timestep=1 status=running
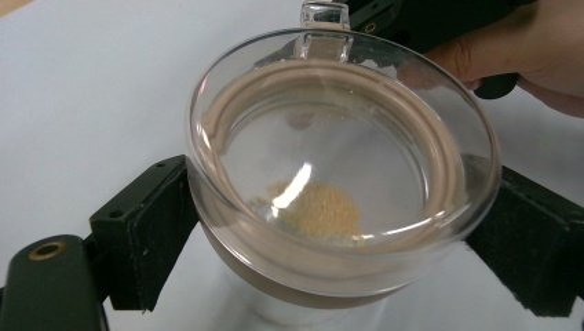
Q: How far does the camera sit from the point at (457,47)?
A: It's roughly 13 cm from the lens.
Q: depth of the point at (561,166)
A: It's roughly 21 cm from the lens.
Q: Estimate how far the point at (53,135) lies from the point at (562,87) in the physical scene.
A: Estimated: 28 cm.
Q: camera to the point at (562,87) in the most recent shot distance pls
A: It's 14 cm away.
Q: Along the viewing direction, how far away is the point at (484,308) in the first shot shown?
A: Close to 16 cm.
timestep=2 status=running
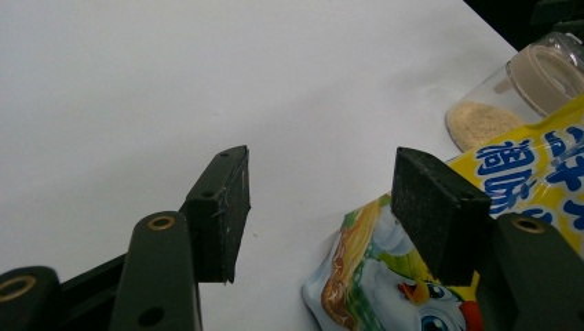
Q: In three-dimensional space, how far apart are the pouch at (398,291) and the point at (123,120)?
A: Best guess: 19 cm.
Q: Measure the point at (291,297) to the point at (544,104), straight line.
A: Close to 25 cm.
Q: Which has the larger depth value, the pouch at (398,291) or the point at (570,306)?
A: The pouch at (398,291) lies farther out.
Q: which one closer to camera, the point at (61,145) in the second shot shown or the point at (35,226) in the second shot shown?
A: The point at (35,226) in the second shot shown is in front.
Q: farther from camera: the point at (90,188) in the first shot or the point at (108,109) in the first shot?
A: Looks like the point at (108,109) in the first shot.
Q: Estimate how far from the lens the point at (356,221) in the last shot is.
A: It's roughly 18 cm from the lens.
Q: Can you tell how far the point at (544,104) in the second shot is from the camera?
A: Looks like 24 cm.
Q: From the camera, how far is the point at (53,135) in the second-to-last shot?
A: Around 19 cm.
